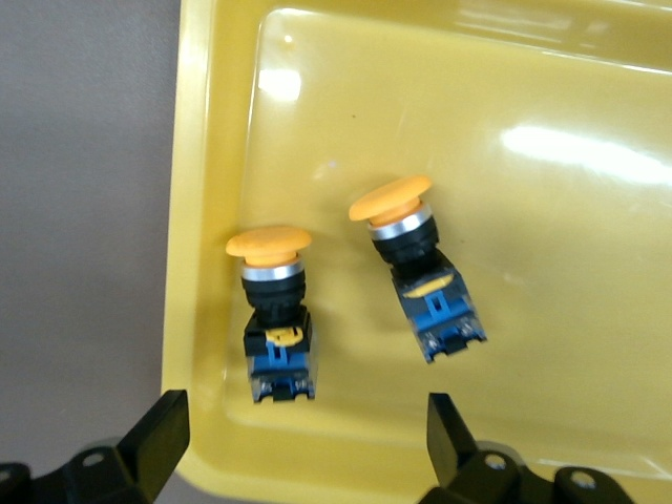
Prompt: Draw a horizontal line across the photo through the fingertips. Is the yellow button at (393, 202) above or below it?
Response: Above.

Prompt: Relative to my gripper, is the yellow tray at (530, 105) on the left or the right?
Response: Right.

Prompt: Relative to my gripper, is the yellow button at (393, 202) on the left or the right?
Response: Right.

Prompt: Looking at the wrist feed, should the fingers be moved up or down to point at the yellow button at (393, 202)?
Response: Up.

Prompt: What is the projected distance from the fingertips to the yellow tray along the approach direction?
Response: 1.5 inches.

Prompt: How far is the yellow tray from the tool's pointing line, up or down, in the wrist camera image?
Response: 4.9 inches up.

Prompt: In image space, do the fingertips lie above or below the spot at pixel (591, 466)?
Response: Above.

